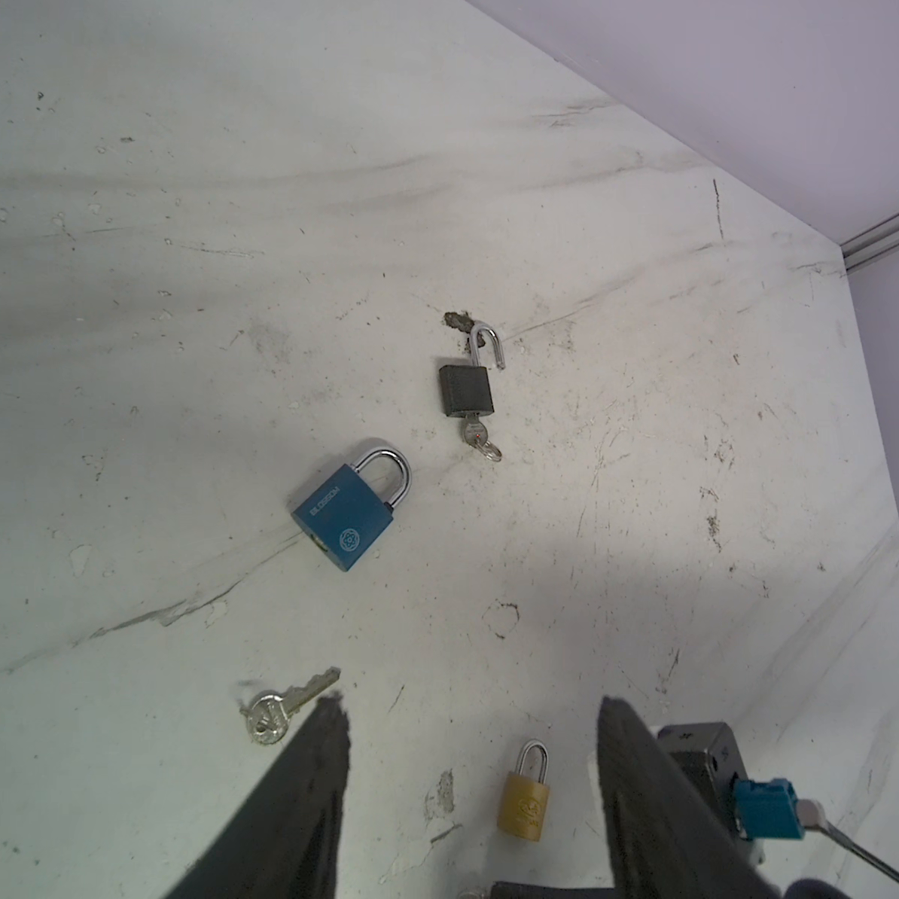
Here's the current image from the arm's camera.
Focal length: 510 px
Operator: Taking max over x of the image's centre point and the key near <269, 712>, which would be picked, the centre or the object?
1. the object
2. the centre
Robot: 2
Operator: If the dark padlock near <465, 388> and the key near <269, 712> exchange spots in this image, where does the dark padlock sit relative to the key near <269, 712>, left or right?
1. right
2. left
Robot: 2
